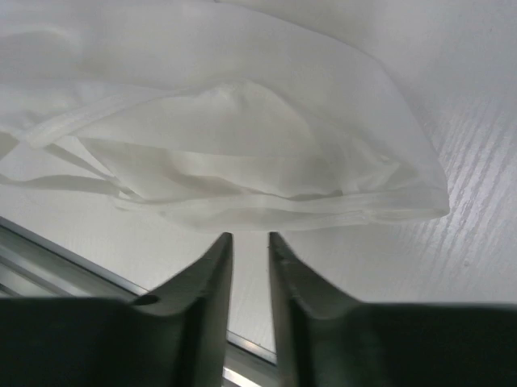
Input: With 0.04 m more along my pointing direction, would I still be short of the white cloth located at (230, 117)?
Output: Yes.
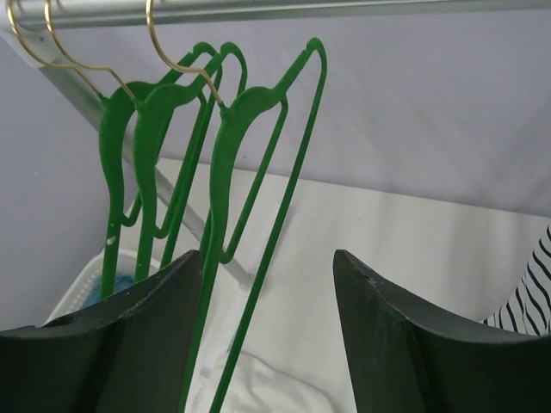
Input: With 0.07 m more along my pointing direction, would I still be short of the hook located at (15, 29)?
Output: Yes.
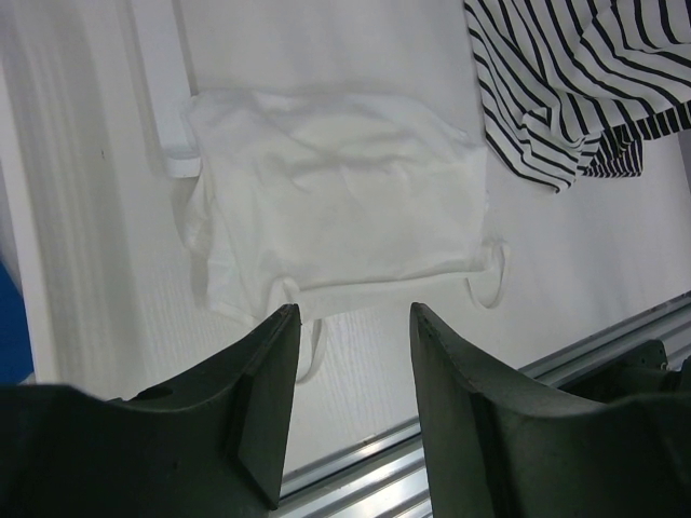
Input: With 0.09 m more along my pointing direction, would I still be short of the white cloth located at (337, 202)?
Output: Yes.
